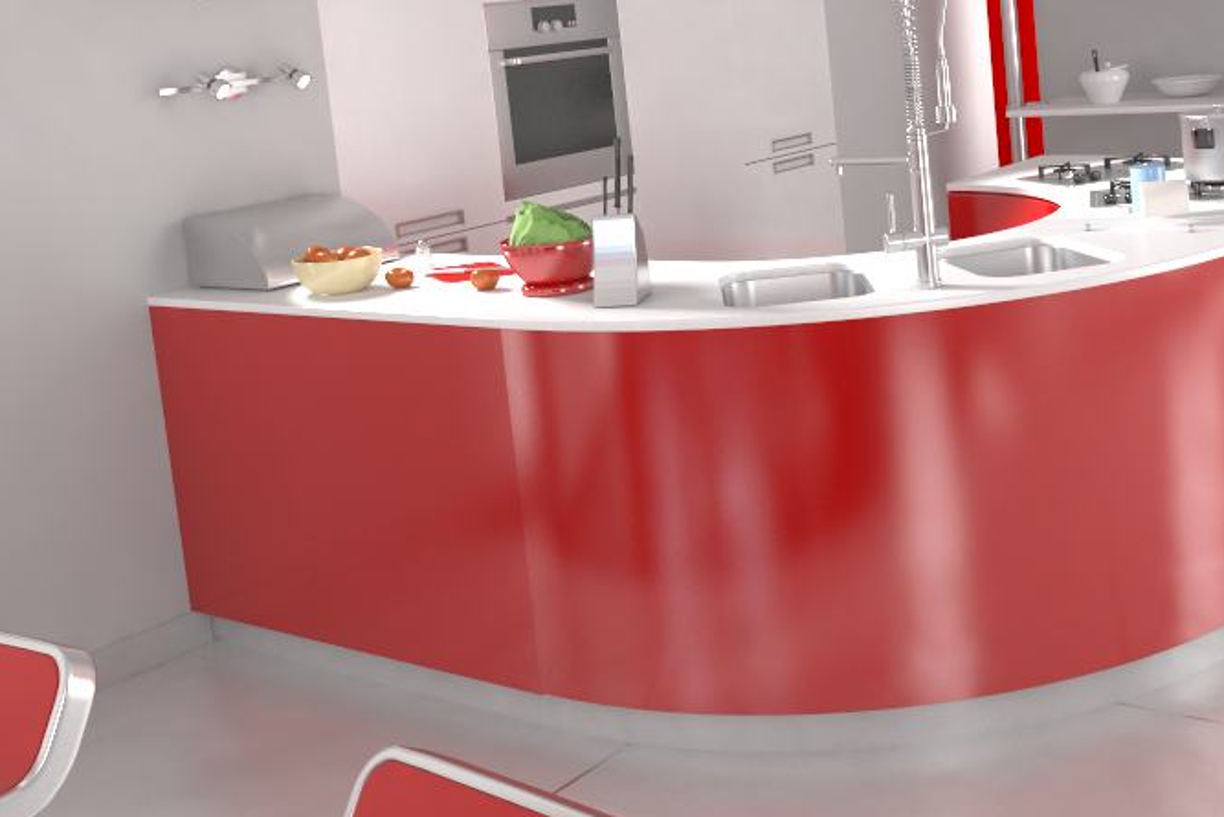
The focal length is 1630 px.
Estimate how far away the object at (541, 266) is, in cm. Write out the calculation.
Edges: (501, 249), (593, 246)
Real size ≈ 19.9 cm
Apparent size = √((593 - 501)² + (249 - 246)²) = 92 px
Distance from the camera = focal length × real size / apparent size = 1630 × 19.9 / 92 = 352.6 cm
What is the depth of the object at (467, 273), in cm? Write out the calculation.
Edges: (426, 275), (512, 269)
Real size ≈ 20.5 cm
Apparent size = √((512 - 426)² + (275 - 269)²) = 86 px
Distance from the camera = focal length × real size / apparent size = 1630 × 20.5 / 86 = 388.5 cm
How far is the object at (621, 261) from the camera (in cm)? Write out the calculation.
Edges: (620, 215), (622, 306)
Real size ≈ 18.5 cm
Apparent size = √((622 - 620)² + (306 - 215)²) = 91 px
Distance from the camera = focal length × real size / apparent size = 1630 × 18.5 / 91 = 331.4 cm
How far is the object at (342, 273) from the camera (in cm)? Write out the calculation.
Edges: (292, 266), (380, 268)
Real size ≈ 20.5 cm
Apparent size = √((380 - 292)² + (268 - 266)²) = 88 px
Distance from the camera = focal length × real size / apparent size = 1630 × 20.5 / 88 = 379.7 cm
